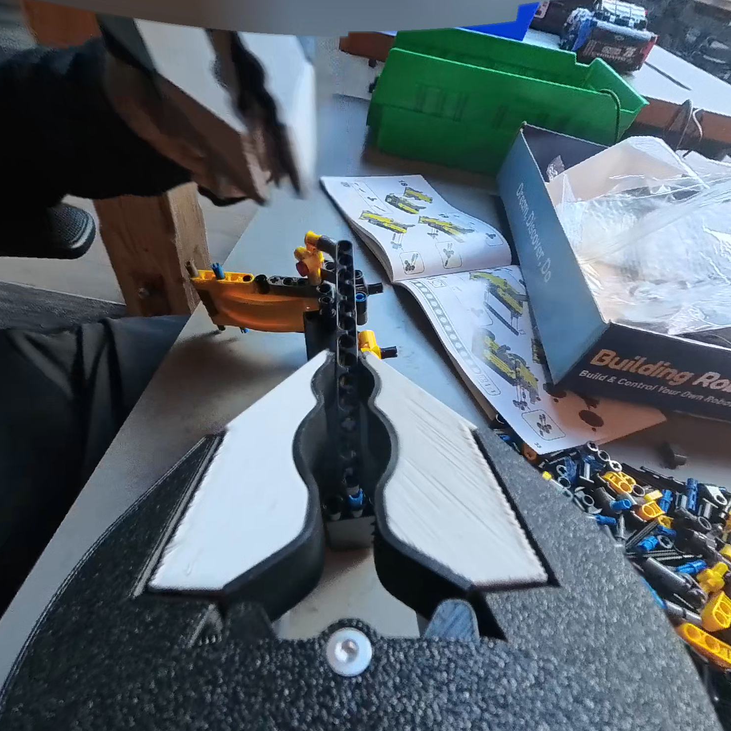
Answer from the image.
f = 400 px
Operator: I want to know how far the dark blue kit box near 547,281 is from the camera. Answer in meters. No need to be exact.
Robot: 0.31
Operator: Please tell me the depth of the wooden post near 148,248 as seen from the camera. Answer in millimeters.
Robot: 968
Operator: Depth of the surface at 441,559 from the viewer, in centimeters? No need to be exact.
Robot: 7
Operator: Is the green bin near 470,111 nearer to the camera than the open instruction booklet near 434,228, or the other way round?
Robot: open instruction booklet
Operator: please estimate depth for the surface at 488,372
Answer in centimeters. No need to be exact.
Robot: 28
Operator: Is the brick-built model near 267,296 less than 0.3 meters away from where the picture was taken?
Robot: yep
